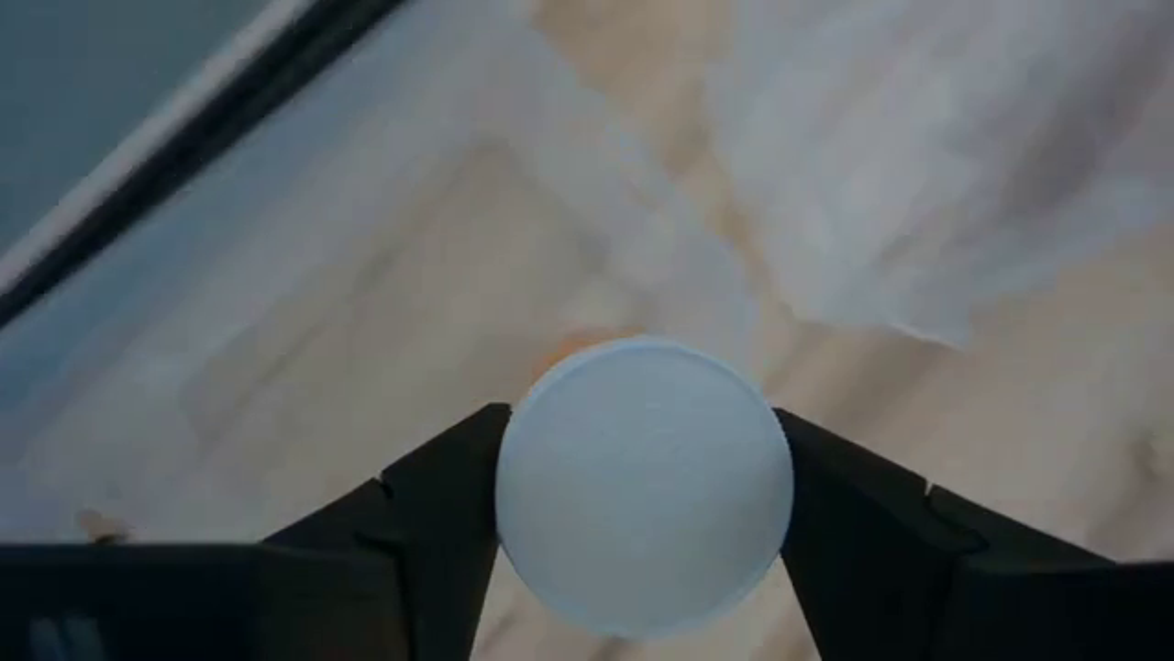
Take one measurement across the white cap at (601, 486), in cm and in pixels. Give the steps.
True span ≈ 4.4 cm
Edges: (498, 486), (791, 486)
Span in the image = 791 - 498 = 293 px
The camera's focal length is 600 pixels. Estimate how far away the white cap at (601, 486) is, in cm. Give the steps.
Distance = focal length · true span / span in the image = 600 · 4.4 / 293 = 9.0 cm
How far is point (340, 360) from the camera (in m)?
0.235
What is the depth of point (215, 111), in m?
0.228
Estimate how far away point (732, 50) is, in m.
0.260
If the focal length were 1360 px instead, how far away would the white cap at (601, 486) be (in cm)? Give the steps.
Distance = focal length · true span / span in the image = 1360 · 4.4 / 293 = 20.4 cm
